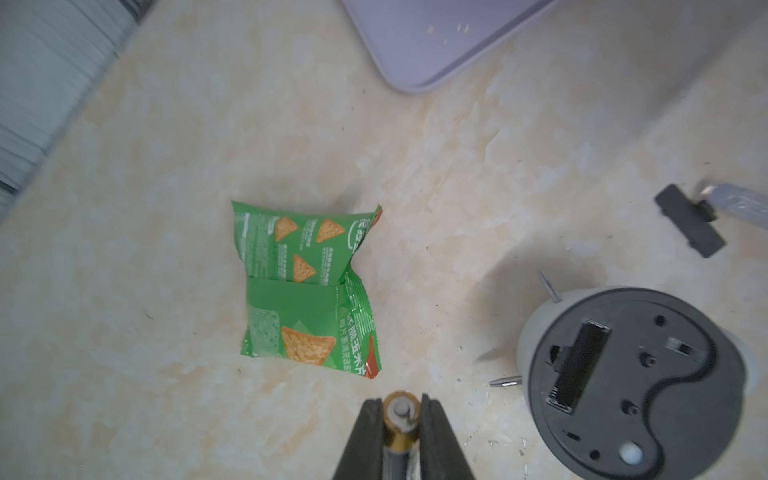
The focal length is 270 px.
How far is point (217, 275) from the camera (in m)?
0.25
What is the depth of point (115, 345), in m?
0.26
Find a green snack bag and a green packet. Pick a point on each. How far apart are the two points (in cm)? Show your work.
Green snack bag: at (310, 324), depth ≈ 17.6 cm
Green packet: at (294, 247), depth ≈ 18.6 cm
Gap across the image ≈ 4.9 cm
Depth gap = 18.6 - 17.6 = 1.0 cm
Distance = sqrt(gap across the image^2 + depth gap^2) = sqrt(4.9^2 + 1.0^2) = 5.0 cm
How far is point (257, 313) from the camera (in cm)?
19.4
